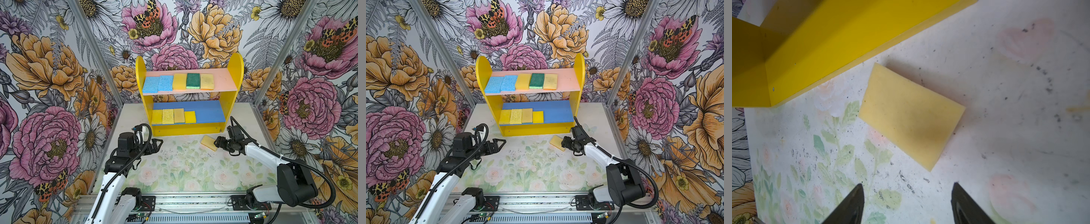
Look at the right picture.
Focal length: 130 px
If the hand keeps moving straight where it points, how far until the fingertips are level with the loose sponge @ [910, 116]? Measure in centimeters.
6.0
Find the gripper displacement, left-right and up-down in the camera view, that aligns it with the loose sponge @ [910, 116]. Measure in centimeters.
right 0.5 and up 2.9
